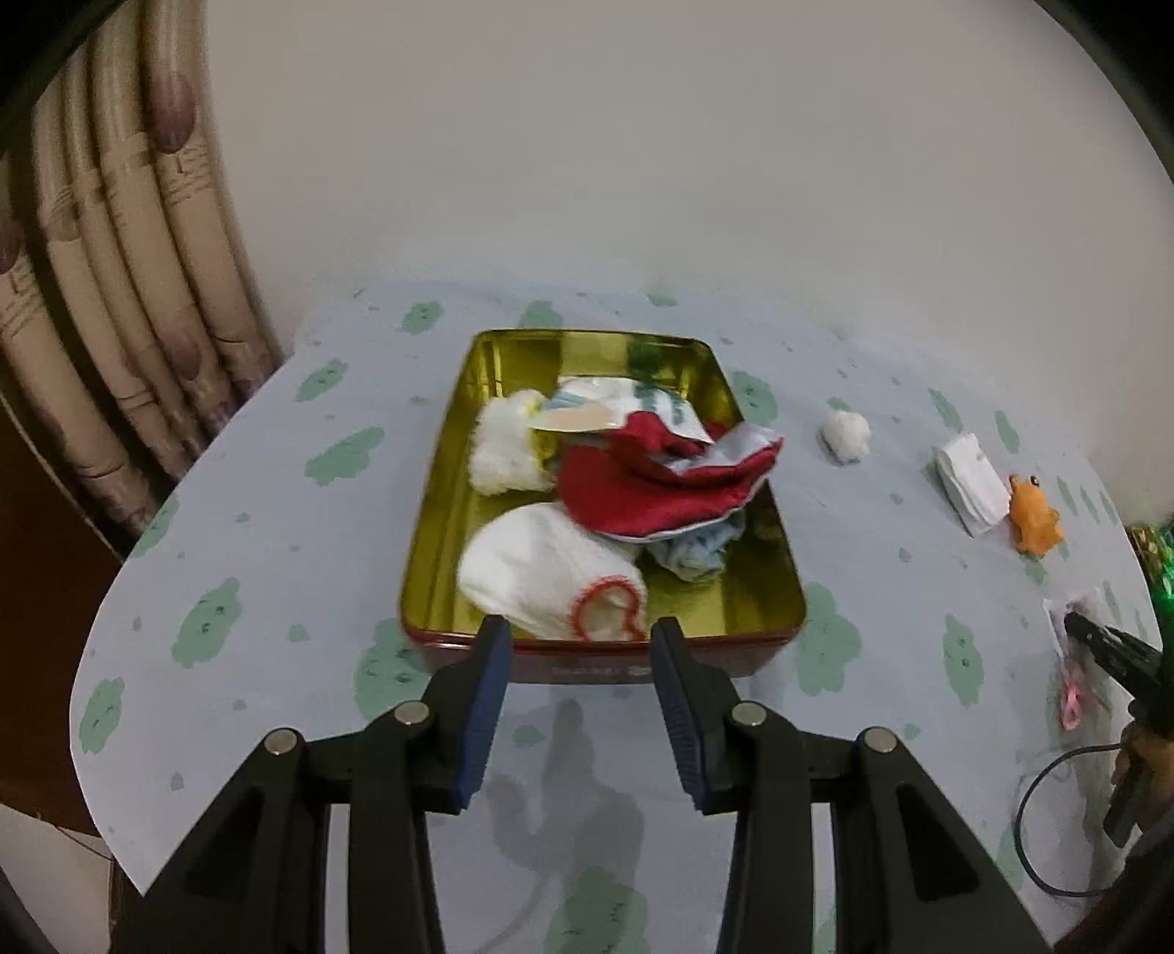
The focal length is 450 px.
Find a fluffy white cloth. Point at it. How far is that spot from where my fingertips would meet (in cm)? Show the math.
Where the fingertips would meet: at (576, 625), depth ≈ 13.1 cm
Fluffy white cloth: at (503, 448), depth ≈ 24.6 cm
Forward = object depth − fingertip depth = 24.6 − 13.1 = 11.5 cm
Right of the fingertips ≈ -4.1 cm
Down from the fingertips ≈ -6.8 cm
Total distance = √(forward² + right² + down²) = √(11.5² + (-4.1)² + (-6.8)²) = 14.0 cm
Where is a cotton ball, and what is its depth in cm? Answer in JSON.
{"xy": [846, 435], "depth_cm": 30.0}
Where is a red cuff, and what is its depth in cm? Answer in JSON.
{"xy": [551, 573], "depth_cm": 19.3}
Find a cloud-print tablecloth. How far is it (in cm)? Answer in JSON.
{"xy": [294, 514], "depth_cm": 25.6}
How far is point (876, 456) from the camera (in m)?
0.321
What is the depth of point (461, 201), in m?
0.404
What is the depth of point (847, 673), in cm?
20.4
